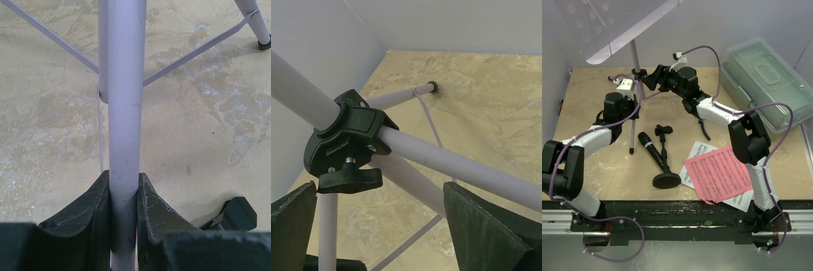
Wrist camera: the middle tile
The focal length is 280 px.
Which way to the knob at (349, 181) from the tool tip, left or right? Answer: left
